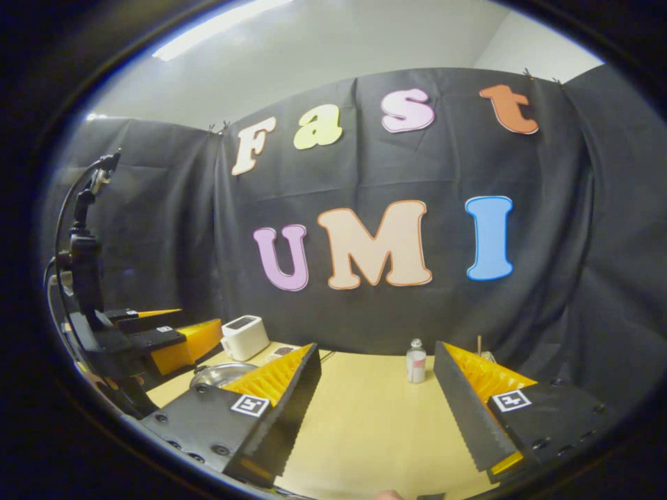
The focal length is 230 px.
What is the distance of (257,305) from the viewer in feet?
3.50

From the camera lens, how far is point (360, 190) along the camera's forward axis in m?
0.75

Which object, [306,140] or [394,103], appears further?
[306,140]

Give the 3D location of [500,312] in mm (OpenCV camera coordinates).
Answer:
(580, 253, 595)

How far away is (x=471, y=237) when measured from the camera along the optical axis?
0.61 metres

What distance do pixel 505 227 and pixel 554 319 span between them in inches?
19.75

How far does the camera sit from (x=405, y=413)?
448mm

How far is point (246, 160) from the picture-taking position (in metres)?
0.99

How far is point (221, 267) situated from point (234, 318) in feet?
1.09

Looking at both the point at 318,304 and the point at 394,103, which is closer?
the point at 394,103

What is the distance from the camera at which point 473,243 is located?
61.5 centimetres

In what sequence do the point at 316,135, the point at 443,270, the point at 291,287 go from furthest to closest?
the point at 291,287
the point at 316,135
the point at 443,270

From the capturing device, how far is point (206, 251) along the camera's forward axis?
3.653ft

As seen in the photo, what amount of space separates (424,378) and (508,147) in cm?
93.6

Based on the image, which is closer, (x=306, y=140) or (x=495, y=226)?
(x=495, y=226)

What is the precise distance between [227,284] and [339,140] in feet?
3.24

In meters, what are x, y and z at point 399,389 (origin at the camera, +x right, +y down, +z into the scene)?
(0.189, 0.515, 0.567)

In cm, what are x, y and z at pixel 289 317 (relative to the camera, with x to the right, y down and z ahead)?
(-21.6, 35.0, 98.9)

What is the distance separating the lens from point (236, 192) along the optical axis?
1.03 m

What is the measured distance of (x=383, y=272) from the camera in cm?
76.3

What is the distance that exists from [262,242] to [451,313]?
0.85 m

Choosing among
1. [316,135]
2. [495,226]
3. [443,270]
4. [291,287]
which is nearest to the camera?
[495,226]

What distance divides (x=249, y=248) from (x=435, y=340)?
0.94m
